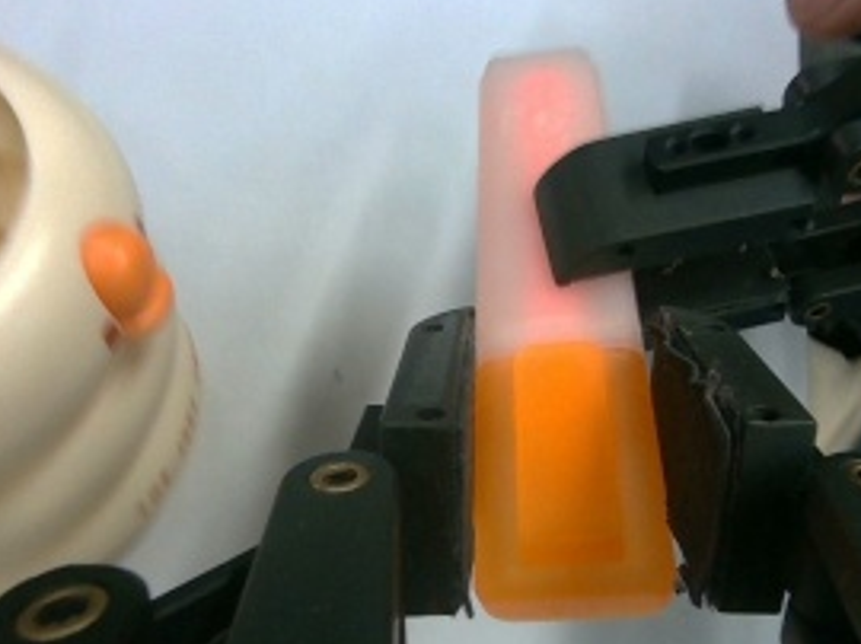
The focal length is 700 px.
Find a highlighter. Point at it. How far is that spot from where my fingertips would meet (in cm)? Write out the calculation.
Where the fingertips would meet: at (559, 391), depth ≈ 11.4 cm
Highlighter: at (569, 479), depth ≈ 7.8 cm
Ahead = object depth − fingertip depth = 7.8 − 11.4 = -3.6 cm
Right of the fingertips ≈ -0.2 cm
Down from the fingertips ≈ 0.8 cm
Total distance = √(ahead² + right² + down²) = √((-3.6)² + (-0.2)² + 0.8²) = 3.7 cm
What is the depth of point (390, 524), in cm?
6.2
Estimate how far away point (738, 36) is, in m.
0.342
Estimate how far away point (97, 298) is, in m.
0.116
